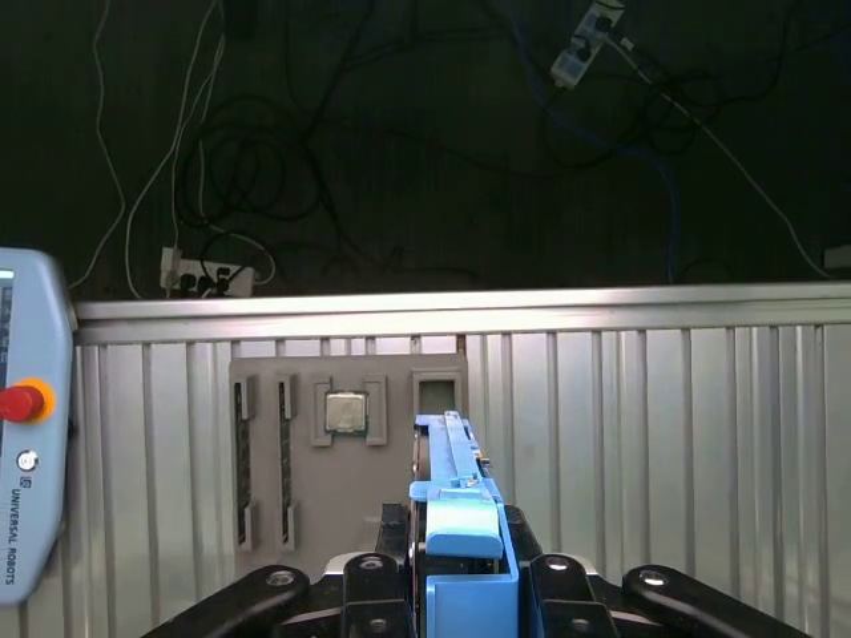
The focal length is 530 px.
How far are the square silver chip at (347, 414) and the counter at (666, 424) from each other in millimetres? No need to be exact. The Euclidean distance from the square silver chip at (347, 414) to the counter at (666, 424) measures 279 millimetres.
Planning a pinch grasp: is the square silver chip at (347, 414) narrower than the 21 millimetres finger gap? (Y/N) N
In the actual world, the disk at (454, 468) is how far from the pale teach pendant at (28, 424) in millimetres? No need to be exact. The straight-line distance between the disk at (454, 468) and the pale teach pendant at (28, 424) is 423 millimetres.
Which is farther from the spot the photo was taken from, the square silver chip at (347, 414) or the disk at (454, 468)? Between the square silver chip at (347, 414) and the disk at (454, 468), the object deeper in the scene is the square silver chip.
